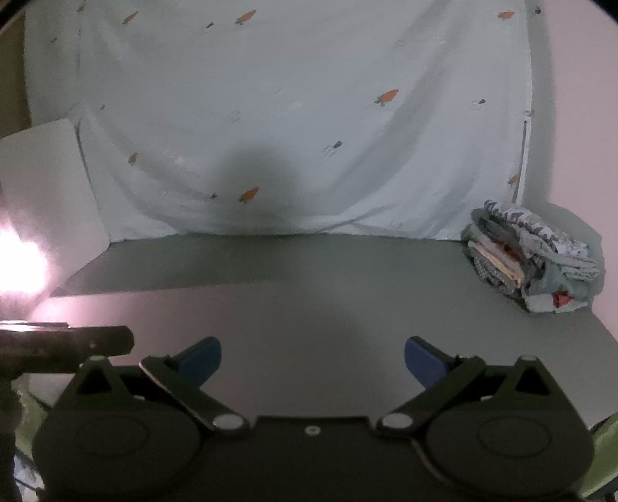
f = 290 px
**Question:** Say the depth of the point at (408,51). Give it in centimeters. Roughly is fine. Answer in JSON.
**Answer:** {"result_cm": 61}

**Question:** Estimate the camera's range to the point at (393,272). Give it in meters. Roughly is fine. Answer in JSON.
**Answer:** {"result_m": 0.75}

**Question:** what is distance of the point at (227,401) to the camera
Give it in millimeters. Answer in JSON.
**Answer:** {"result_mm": 431}

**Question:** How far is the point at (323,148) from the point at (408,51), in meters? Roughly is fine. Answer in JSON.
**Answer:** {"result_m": 0.40}

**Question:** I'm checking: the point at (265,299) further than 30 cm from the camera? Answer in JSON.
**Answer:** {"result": true}

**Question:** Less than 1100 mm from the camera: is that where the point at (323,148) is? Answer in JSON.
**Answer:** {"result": true}

